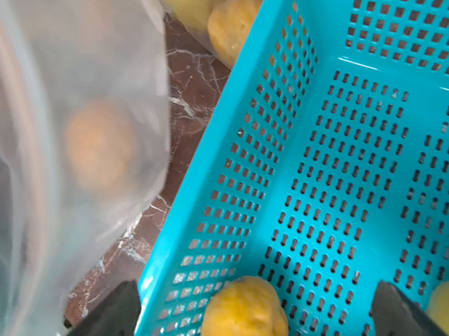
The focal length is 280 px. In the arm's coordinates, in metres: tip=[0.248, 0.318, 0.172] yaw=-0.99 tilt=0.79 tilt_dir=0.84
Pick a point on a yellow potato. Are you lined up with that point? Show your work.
Yellow potato: pixel (243, 332)
Going straight down, the gripper lands at: (301, 252)
Offset right in the image ≈ -0.033 m
Offset up in the image ≈ -0.042 m
Image right, in the arm's axes = (cos(yaw), sin(yaw)) = (cos(-0.99), sin(-0.99)) = (0.549, -0.836)
Image up, in the arm's axes = (-sin(yaw), cos(yaw)) = (0.836, 0.549)
Move = offset right × image right + offset up × image up = -0.033 × (0.549, -0.836) + (-0.042) × (0.836, 0.549) = (-0.053, 0.005) m
Goal = tip + move = (0.248, 0.318) + (-0.053, 0.005) = (0.195, 0.323) m
Length of the move = √((-0.053)² + 0.005²) = 0.053 m
Lined up (within 0.02 m)? 0.053 ≥ 0.02, so no
